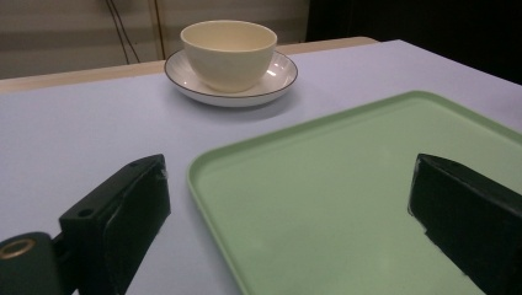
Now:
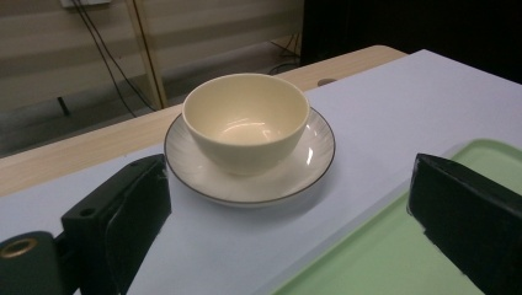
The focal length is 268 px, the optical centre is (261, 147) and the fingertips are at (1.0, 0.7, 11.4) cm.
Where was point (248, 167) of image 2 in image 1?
[227, 81]
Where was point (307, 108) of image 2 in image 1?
[274, 40]
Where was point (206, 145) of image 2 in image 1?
[198, 57]
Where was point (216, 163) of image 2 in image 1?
[204, 77]
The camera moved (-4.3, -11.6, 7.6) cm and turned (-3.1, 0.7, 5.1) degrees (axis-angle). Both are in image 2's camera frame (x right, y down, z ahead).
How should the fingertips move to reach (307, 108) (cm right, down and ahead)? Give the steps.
In image 1: (274, 40)
Lens distortion: small
Corrected for the turn = (274, 40) rotated by (3.1, -0.7, -5.1) degrees = (261, 22)
Disparity in y = 22 - 108 = -86 px
Pixels from centre = 22 - 147 = -125 px
Depth = (focal length * move down - pixels from centre * move ahead) / disparity = (268 * (-11.6) - (-125) * 7.6) / (-86) = (-3108.8 - (-950)) / (-86) = -2158.8 / (-86) = 25.1 cm
Right of the camera = (x - centre x) * depth / focal length = (307 - 261) * 25.1 / 268 = 4.3 cm
Down from the camera = (y - centre y) * depth / focal length = (108 - 147) * 25.1 / 268 = -3.7 cm
Offset = (right, down, depth) - fingertips = (4.3, -3.7, 25.1) - (1.0, 0.7, 11.4) = (3.3, -4.4, 13.7) cm
Between the fingers? no
